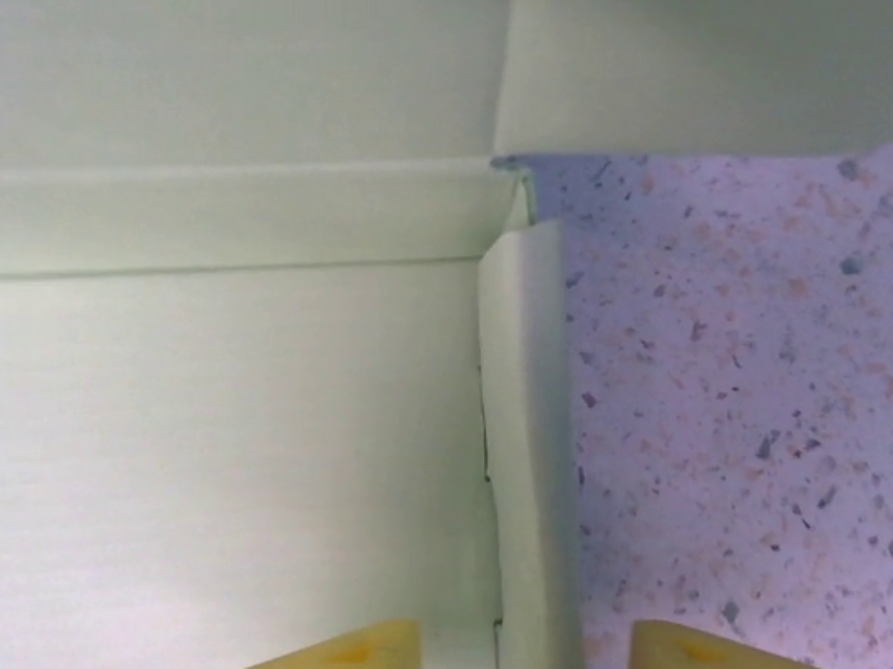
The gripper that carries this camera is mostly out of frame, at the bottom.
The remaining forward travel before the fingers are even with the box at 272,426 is 0.028 m.
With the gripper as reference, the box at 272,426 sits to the left.
